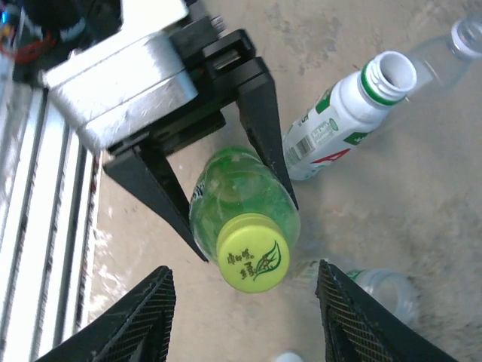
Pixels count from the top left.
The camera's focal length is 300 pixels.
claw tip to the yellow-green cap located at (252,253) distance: 2.1cm
